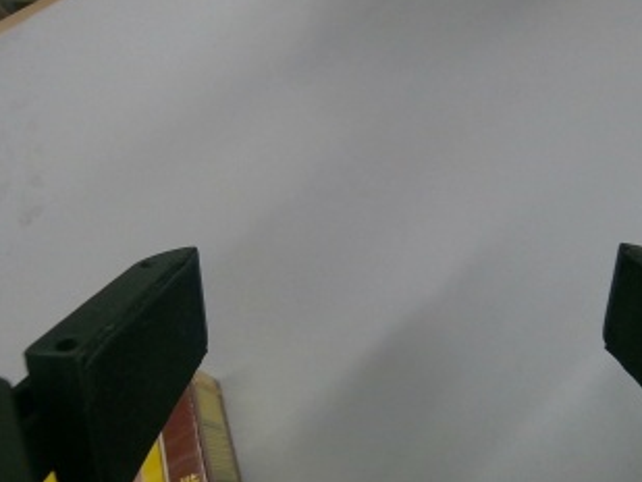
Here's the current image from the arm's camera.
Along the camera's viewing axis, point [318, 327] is 6 inches out.
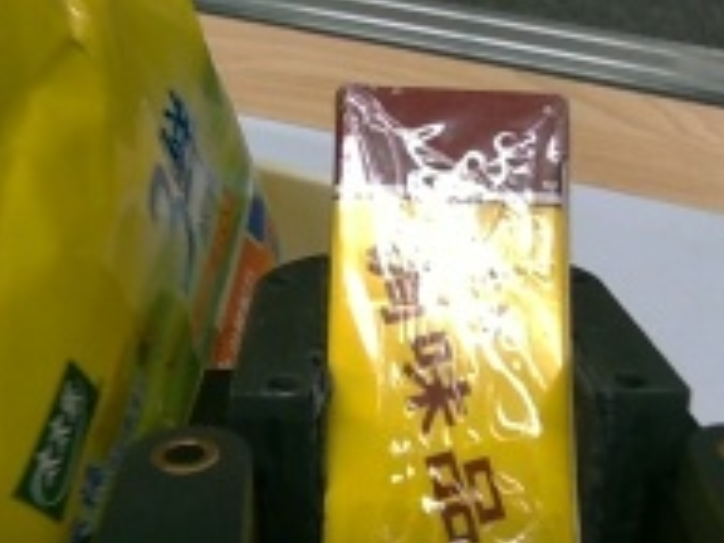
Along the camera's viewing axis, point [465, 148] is 3 inches out.
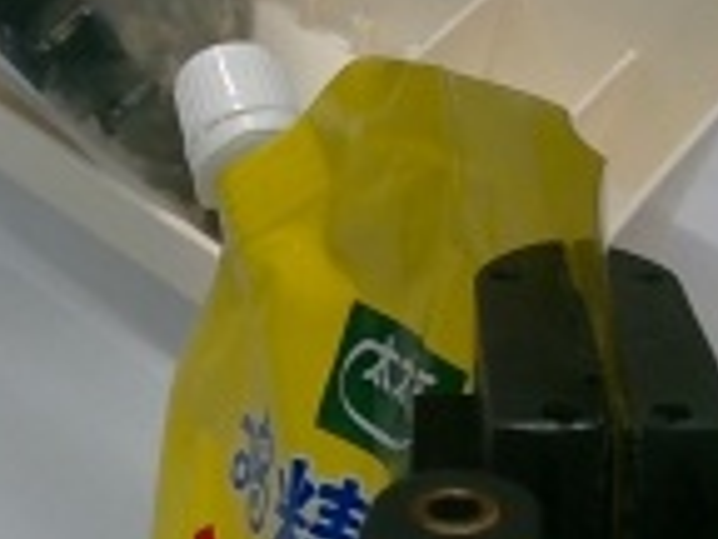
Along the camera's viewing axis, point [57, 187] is 13 inches out.
